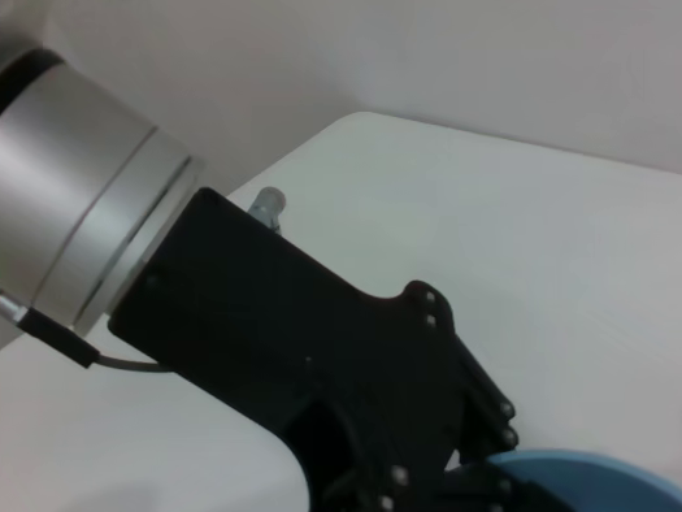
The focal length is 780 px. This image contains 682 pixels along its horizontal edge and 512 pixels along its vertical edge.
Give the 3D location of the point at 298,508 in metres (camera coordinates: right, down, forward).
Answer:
(-0.022, 0.131, 0.404)

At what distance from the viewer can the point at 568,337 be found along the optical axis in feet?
1.398

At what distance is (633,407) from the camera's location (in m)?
0.373

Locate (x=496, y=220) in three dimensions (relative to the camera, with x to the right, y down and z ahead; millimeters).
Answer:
(108, -25, 544)

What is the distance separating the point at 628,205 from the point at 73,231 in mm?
391

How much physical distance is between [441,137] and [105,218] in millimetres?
507

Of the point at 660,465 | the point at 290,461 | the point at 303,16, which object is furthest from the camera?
the point at 303,16

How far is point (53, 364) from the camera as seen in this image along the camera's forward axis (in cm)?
63.0

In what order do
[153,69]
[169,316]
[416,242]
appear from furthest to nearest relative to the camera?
[153,69] → [416,242] → [169,316]

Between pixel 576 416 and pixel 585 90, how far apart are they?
23.7 centimetres

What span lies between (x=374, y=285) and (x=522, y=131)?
175 millimetres

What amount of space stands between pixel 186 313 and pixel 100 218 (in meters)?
0.034

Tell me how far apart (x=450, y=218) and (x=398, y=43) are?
0.571 feet

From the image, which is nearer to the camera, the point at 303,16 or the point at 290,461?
the point at 290,461

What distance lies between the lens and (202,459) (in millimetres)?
465

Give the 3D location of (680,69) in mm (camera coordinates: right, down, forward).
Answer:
(190, -104, 449)

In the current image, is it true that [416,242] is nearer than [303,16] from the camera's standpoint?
Yes

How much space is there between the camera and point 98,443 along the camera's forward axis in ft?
1.707

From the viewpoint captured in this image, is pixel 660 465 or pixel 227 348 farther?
pixel 660 465

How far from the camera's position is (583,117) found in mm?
539

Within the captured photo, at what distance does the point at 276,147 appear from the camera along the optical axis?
976mm

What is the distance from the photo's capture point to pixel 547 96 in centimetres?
55.5

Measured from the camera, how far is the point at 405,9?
0.616m
